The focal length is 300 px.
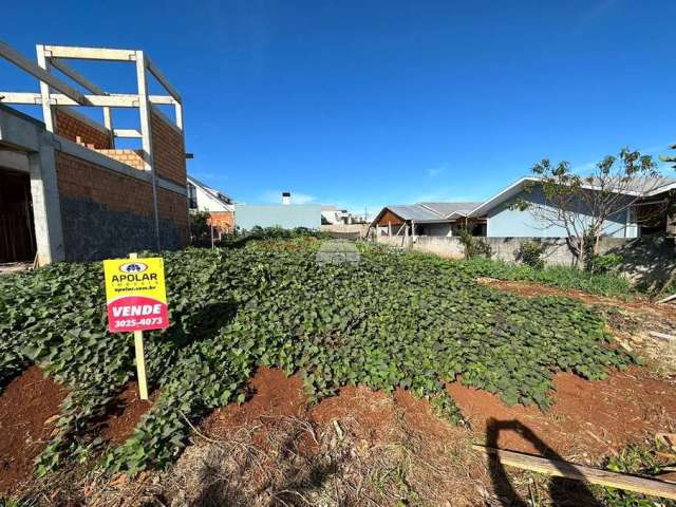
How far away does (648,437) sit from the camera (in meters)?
2.78

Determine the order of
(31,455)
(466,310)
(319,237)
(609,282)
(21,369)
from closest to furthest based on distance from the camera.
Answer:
(31,455)
(21,369)
(466,310)
(609,282)
(319,237)

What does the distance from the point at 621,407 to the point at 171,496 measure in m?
4.20

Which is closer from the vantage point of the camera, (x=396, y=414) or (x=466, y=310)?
(x=396, y=414)

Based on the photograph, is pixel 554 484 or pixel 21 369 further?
pixel 21 369

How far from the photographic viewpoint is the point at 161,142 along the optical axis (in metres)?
8.46

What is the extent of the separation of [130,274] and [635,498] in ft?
14.0

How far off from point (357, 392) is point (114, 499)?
192 centimetres

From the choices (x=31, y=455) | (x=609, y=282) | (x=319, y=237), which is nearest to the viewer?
(x=31, y=455)

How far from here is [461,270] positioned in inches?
240

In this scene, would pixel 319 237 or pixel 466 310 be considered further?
pixel 319 237

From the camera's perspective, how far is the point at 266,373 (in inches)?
117

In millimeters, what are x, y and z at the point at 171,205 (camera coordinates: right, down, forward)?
(-5095, -1472, 9039)

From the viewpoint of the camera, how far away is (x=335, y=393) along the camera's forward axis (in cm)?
287

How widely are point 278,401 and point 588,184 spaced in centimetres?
1165

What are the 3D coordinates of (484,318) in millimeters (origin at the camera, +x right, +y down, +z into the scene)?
(1920, 852, 3873)

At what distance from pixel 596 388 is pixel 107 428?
4.82 m

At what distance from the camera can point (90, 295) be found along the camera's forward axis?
3.30 meters

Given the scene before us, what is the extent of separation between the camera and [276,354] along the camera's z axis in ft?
10.2

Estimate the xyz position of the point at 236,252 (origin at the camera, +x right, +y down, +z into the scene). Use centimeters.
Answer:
(-179, -1, 518)

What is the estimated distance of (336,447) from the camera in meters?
2.39

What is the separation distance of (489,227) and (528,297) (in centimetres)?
1071

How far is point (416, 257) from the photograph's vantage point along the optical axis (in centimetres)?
728
